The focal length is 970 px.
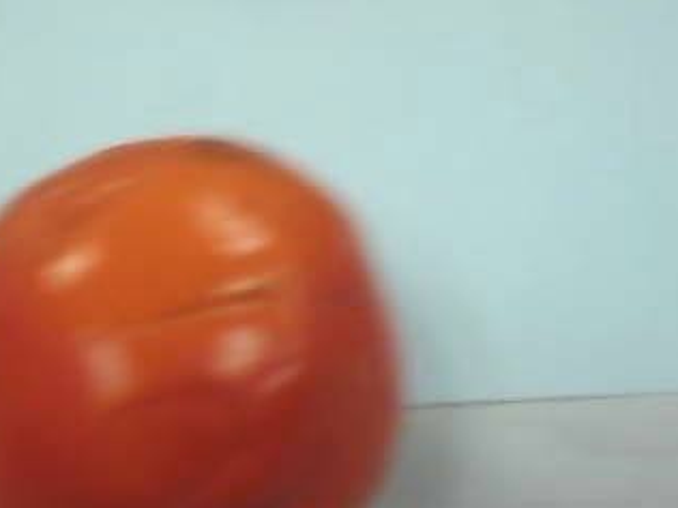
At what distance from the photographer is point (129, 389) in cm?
12.1

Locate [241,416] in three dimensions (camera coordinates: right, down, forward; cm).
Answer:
(-1.2, 2.0, 12.3)

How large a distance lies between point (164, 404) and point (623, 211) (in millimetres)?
149

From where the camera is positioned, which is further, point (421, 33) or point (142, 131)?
point (421, 33)

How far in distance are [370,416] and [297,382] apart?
1.7cm

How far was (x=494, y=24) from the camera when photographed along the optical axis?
285mm

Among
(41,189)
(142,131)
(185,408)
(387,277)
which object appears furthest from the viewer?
(142,131)

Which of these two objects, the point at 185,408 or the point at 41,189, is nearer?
the point at 185,408

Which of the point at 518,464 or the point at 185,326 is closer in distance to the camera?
the point at 185,326

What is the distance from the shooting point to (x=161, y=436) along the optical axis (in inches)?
4.72

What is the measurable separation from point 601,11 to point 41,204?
202 mm

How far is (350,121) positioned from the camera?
0.837 ft

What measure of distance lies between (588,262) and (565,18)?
0.094 m

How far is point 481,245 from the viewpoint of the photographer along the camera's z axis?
22.9cm

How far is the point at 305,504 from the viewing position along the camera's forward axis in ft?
0.427

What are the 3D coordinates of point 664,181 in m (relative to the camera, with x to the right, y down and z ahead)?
(0.079, -0.018, 0.244)

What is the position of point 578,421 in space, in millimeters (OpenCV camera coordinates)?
(47, 33, 200)

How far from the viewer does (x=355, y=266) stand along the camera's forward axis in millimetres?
142

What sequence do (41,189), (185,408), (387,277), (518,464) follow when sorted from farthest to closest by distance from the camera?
(387,277)
(518,464)
(41,189)
(185,408)

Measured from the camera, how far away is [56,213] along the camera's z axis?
0.138m

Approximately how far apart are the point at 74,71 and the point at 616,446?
0.169 meters

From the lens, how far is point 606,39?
0.923 ft
